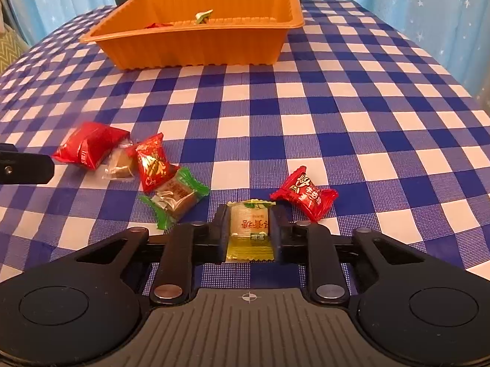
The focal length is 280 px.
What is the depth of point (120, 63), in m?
0.328
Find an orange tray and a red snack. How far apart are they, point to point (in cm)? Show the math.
Orange tray: pixel (252, 17), depth ~ 43.0 cm
Red snack: pixel (297, 189), depth ~ 16.8 cm
Gap in the image plane ~ 24.3 cm
Depth gap = 43.0 - 16.8 = 26.2 cm
Distance = sqrt(gap in the image plane**2 + depth gap**2) = sqrt(24.3**2 + 26.2**2) = 35.7 cm
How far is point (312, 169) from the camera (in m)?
0.200
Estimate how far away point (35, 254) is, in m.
0.148
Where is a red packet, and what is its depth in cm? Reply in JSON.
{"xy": [156, 170], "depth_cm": 19.1}
